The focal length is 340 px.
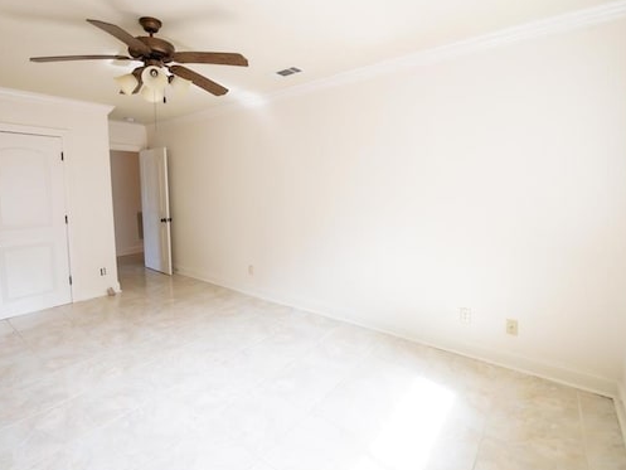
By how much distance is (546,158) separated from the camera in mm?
2402

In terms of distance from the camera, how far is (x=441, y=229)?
287cm

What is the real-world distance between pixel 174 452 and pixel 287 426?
63 centimetres

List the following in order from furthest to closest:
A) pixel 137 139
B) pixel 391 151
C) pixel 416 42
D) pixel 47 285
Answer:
pixel 137 139 > pixel 47 285 > pixel 391 151 > pixel 416 42

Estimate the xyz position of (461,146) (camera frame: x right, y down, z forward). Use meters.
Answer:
(1.14, -0.68, 2.71)

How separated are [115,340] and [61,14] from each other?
2.57m

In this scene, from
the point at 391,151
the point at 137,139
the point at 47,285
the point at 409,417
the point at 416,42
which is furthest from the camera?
the point at 137,139

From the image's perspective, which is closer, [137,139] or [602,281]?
[602,281]

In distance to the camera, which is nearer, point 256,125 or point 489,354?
point 489,354

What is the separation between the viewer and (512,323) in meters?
2.65

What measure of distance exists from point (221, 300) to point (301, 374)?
1962 mm

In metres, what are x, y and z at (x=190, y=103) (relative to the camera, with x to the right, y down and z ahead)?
(-1.54, -1.65, 4.22)

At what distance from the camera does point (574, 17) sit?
222 cm

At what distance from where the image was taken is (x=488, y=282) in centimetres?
271

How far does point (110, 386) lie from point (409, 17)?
10.5 ft

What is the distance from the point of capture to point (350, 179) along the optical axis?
3.35m

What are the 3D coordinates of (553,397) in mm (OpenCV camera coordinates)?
(1553, 1053, 2323)

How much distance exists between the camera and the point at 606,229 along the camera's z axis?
2.28 metres

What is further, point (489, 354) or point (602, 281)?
point (489, 354)

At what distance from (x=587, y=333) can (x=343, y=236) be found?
1.98 metres

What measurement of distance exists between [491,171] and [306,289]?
216 centimetres

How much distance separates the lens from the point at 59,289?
13.1ft

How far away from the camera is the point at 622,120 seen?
2.18 metres
